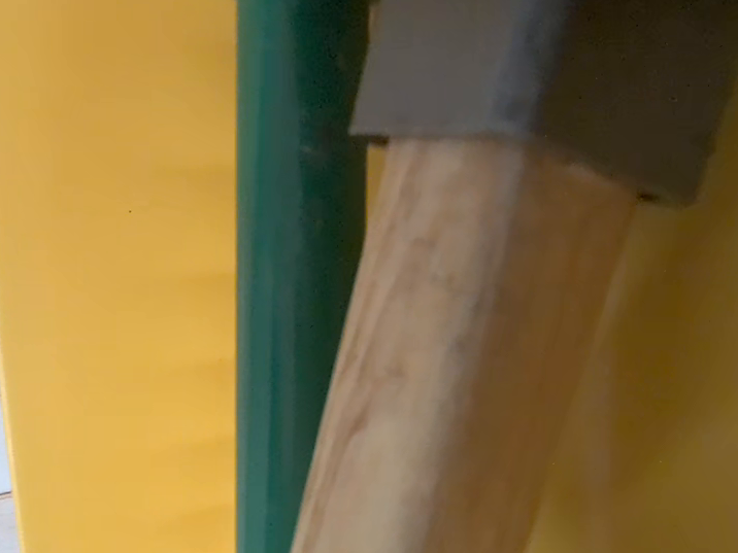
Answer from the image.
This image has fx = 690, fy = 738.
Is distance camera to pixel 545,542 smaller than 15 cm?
yes
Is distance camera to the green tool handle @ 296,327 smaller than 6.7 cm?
no
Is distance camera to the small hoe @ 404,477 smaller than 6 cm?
no
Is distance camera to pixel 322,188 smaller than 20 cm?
yes
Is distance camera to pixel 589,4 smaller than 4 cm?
no
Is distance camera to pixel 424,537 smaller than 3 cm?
no
